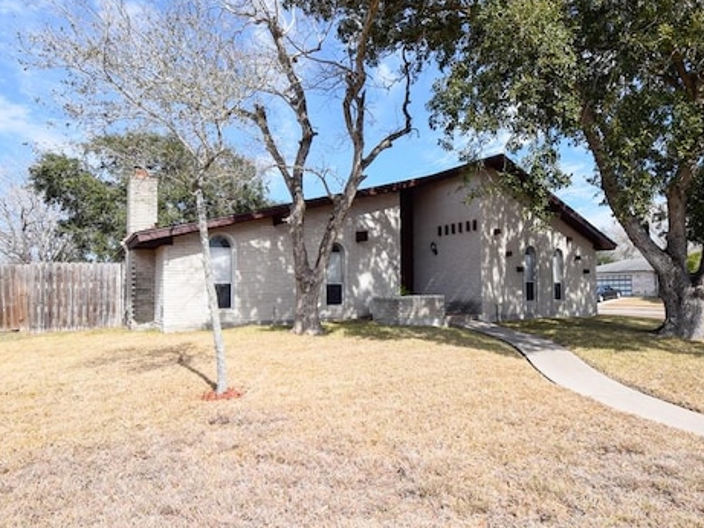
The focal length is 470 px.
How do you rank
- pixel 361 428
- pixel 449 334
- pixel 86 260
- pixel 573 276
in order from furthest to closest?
pixel 86 260
pixel 573 276
pixel 449 334
pixel 361 428

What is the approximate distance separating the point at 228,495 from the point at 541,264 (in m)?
15.2

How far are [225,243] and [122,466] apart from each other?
10156mm

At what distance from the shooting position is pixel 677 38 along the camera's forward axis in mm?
7723

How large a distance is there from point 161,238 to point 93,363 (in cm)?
517

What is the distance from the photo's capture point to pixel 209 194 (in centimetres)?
1124

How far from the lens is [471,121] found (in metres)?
9.08

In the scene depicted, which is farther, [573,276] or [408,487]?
[573,276]

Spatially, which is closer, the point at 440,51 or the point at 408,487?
the point at 408,487

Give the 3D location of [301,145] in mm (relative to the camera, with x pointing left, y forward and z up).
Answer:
(1314, 13251, 3241)

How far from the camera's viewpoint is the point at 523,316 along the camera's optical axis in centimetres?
1584

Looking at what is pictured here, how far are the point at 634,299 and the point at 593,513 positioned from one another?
3848 cm

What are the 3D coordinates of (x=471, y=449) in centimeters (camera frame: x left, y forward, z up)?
(-119, 450, -185)

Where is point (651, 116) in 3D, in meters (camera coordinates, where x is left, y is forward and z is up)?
(-5.76, 8.48, 2.83)

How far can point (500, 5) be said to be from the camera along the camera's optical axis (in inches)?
337

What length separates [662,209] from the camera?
13.2 m

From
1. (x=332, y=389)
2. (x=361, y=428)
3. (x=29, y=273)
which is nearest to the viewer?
(x=361, y=428)

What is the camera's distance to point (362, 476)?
159 inches

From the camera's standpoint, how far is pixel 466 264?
50.9 ft

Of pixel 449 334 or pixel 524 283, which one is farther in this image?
pixel 524 283

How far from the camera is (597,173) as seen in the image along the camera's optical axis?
11.2 m

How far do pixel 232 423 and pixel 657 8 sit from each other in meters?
9.60

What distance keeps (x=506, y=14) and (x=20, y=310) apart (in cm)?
1524
